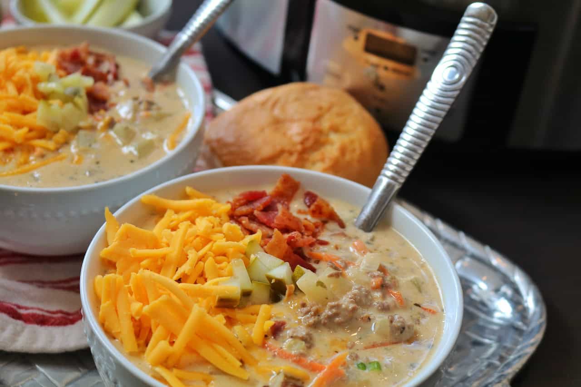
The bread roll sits forty-three centimetres from the camera.
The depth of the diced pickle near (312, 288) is thirty-three centimetres.
